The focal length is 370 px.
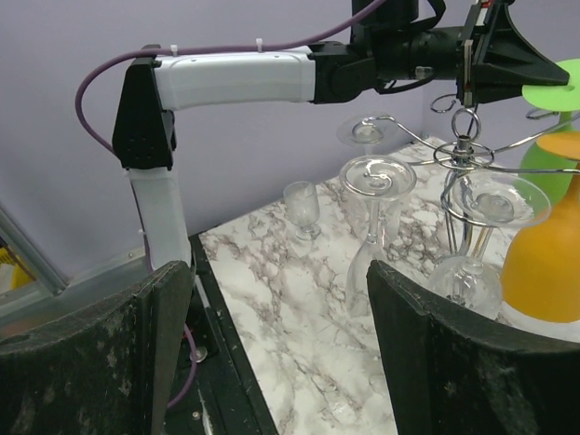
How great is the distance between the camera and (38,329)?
0.08 metres

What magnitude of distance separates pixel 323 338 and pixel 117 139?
42.5 centimetres

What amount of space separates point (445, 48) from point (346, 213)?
486 millimetres

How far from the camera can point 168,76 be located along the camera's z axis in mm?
396

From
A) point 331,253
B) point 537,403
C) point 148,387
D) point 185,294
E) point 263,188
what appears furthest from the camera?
point 263,188

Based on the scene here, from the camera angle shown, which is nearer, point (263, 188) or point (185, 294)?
point (185, 294)

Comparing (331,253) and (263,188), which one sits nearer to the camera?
(331,253)

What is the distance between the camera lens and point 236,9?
714 millimetres

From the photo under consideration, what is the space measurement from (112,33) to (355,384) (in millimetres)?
712

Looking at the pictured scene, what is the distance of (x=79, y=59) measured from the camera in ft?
2.10

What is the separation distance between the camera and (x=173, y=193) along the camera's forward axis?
1.615ft

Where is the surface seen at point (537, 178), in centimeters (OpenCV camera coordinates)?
(22.8, -3.6, 33.2)

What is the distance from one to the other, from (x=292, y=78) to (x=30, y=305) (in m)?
0.78

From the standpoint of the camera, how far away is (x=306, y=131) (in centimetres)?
92.0

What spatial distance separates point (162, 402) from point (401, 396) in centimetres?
7.5

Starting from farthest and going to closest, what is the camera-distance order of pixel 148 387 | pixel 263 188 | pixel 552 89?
pixel 263 188 > pixel 552 89 > pixel 148 387

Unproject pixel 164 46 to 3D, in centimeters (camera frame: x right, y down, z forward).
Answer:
(-23.7, -32.3, 68.8)

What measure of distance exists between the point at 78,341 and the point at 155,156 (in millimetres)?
401

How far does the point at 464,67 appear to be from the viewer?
14.73 inches

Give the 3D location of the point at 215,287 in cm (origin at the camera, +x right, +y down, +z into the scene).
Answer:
(-15.1, 14.1, 73.7)

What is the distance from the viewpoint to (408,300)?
0.10 metres

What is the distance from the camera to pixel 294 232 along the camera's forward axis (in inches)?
32.45

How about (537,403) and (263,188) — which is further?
(263,188)
